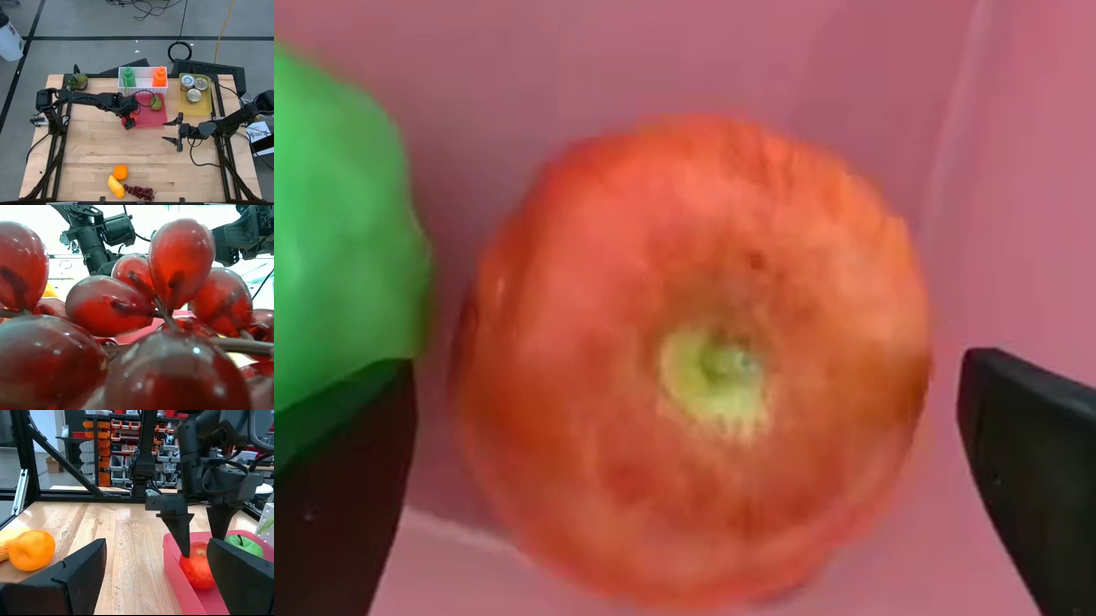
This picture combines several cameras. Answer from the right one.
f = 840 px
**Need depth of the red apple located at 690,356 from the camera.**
0.100 m.

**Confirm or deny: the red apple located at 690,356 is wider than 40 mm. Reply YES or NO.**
YES.

